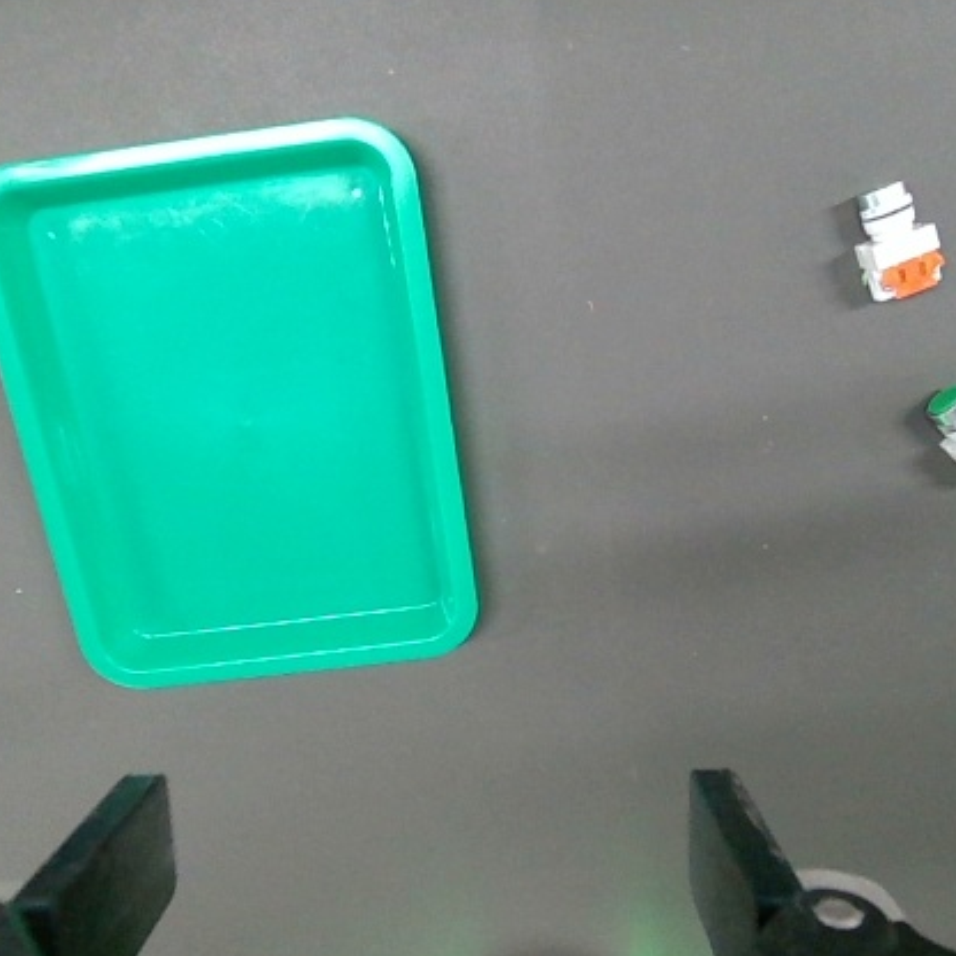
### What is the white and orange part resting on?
It is resting on a plain dark grey surface.

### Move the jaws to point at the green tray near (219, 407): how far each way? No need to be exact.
Left by 6 in, up by 3 in.

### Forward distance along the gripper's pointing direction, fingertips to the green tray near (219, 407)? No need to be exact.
Approx. 16 in.

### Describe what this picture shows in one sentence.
A view from above shows an empty green tray on a grey surface, a small white and orange part and a partly visible green-topped part at the right, and two dark gripper fingers along the bottom edge.

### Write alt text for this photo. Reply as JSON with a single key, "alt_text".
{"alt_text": "An empty green tray on a grey surface, with two small parts to the right and dark gripper fingers at the bottom."}

